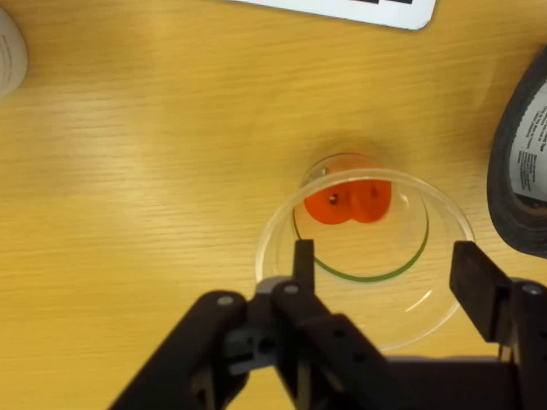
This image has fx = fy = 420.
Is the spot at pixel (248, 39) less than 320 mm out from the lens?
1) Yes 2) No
1) Yes
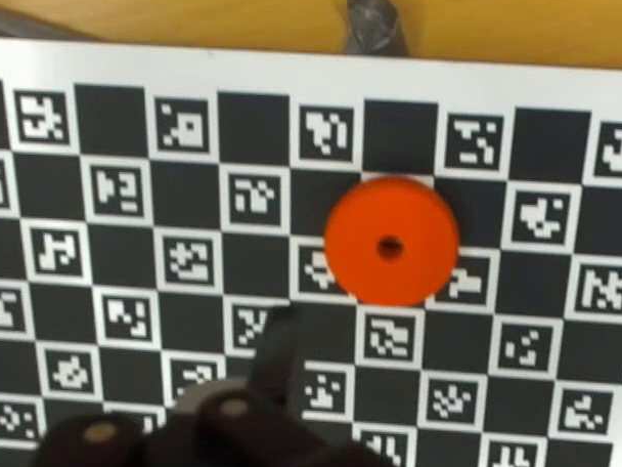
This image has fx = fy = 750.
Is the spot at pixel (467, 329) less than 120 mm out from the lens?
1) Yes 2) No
2) No
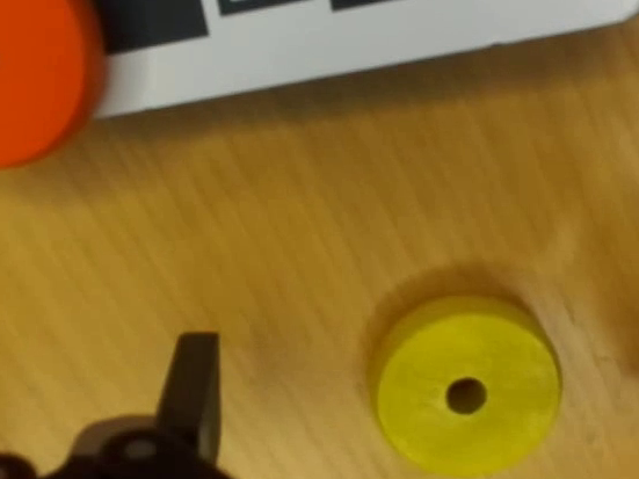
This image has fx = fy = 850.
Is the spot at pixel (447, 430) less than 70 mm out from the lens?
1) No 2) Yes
1) No
